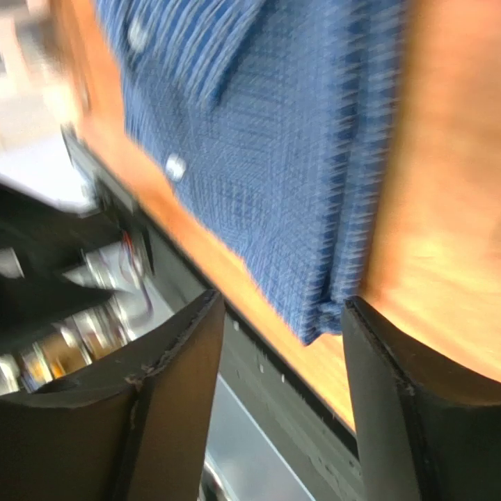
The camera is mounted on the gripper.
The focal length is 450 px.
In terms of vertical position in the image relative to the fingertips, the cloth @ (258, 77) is further up.
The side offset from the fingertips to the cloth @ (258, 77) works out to 10 mm to the left.
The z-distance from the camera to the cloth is 193 mm.
